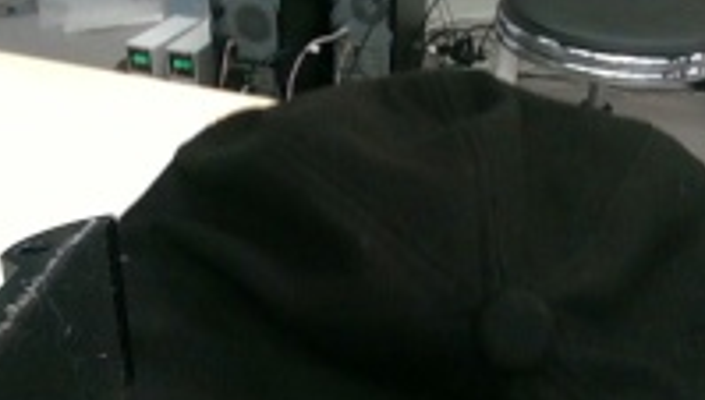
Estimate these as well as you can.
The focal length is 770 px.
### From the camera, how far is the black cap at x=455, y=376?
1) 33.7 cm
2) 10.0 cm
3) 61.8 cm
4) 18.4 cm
4) 18.4 cm

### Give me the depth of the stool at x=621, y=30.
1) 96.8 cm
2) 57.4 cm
1) 96.8 cm

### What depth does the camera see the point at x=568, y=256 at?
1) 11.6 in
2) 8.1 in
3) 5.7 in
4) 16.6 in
2) 8.1 in

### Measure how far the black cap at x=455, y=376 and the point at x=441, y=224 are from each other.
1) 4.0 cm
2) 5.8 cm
1) 4.0 cm

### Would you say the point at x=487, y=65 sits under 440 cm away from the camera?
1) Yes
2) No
1) Yes

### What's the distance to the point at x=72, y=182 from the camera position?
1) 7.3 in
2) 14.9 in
2) 14.9 in

